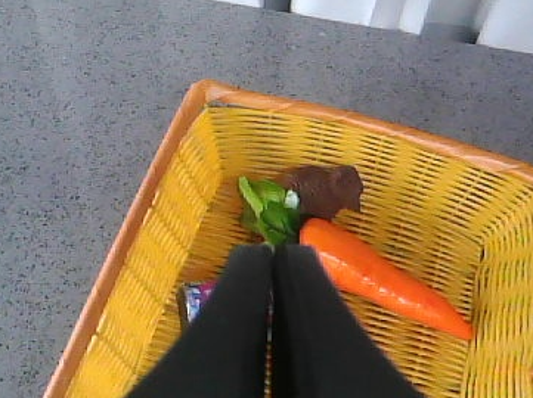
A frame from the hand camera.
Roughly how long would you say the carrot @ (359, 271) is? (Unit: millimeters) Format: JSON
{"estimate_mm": 125}

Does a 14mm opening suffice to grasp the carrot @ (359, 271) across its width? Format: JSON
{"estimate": false}

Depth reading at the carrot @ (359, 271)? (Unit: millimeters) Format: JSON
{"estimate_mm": 497}

